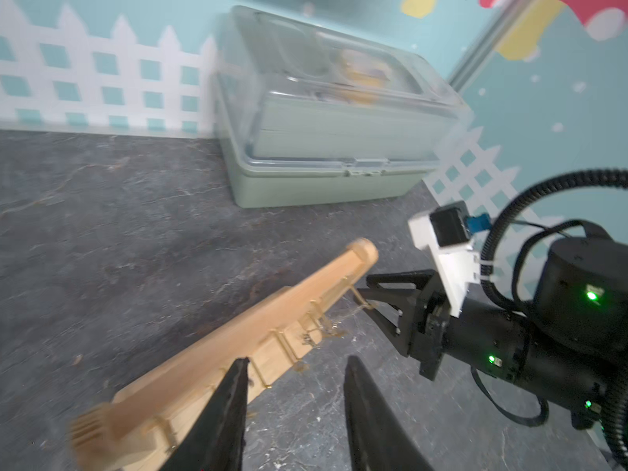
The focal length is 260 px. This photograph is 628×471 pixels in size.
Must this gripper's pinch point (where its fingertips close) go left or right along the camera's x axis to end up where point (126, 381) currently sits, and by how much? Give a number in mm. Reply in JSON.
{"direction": "left", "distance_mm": 196}

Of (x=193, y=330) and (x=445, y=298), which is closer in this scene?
(x=445, y=298)

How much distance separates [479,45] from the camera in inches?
23.95

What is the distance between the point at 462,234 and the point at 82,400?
0.393 meters

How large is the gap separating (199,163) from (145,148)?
8.9 cm

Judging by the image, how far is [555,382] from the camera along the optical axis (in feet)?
0.713

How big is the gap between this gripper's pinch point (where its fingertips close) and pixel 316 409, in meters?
0.287

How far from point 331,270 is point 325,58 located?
0.297 metres

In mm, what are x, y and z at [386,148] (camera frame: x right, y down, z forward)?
(124, -142, 468)

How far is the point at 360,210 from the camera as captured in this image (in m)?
0.561

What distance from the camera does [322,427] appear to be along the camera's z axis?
330 mm

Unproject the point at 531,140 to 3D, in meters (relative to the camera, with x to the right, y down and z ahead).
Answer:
(0.443, -0.184, 0.573)

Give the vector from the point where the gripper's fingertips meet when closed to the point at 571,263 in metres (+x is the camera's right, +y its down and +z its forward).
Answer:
(0.179, -0.031, 0.095)

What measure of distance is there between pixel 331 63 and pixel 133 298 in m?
0.396

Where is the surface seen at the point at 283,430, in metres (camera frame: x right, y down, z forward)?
(-0.037, 0.213, 0.311)

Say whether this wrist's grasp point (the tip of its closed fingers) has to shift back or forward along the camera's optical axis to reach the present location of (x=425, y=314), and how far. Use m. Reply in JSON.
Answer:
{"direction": "forward", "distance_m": 0.166}

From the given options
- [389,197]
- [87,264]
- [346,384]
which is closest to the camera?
[346,384]

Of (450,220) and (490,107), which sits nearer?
(450,220)

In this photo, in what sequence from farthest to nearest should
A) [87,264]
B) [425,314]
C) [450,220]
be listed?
1. [87,264]
2. [425,314]
3. [450,220]

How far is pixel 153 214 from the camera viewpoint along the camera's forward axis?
37.4 cm

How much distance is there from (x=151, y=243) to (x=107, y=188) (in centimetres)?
11.0

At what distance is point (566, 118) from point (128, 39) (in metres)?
0.765

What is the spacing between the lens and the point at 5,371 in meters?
0.237

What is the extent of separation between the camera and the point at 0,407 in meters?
0.225

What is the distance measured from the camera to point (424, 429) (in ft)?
1.252

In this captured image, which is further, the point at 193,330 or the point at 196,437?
the point at 193,330

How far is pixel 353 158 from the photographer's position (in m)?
0.427
